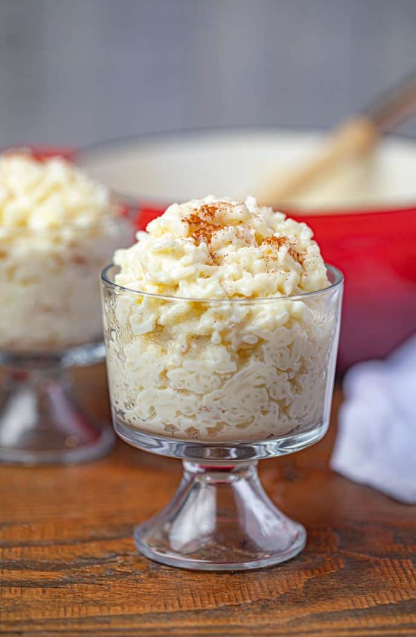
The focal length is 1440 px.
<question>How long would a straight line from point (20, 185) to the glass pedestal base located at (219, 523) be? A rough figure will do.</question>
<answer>7 inches</answer>
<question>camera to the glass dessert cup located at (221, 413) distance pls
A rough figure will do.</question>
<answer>20 inches</answer>
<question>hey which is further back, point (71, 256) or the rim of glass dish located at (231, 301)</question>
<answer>Point (71, 256)</answer>
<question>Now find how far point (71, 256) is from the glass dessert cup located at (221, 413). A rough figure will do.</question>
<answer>6 inches</answer>
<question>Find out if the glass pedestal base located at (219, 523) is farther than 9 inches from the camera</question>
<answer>Yes</answer>
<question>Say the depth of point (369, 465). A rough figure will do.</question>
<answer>25 inches</answer>
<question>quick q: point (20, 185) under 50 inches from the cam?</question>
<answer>Yes</answer>
